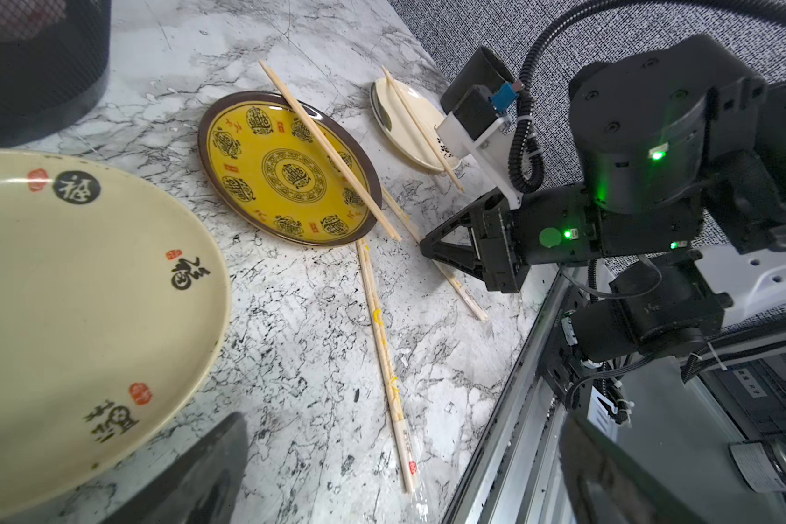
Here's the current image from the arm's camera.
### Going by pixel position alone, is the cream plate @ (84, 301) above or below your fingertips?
above

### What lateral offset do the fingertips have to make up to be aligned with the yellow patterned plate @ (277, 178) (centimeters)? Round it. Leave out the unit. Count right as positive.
-10

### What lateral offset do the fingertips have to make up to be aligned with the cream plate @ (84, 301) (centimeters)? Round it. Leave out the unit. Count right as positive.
-15

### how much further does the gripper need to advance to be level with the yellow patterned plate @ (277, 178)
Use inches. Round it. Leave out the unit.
7

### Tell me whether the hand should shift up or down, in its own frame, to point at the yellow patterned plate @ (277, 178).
up

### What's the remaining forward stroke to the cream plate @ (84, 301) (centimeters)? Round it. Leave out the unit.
6

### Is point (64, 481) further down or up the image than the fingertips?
down

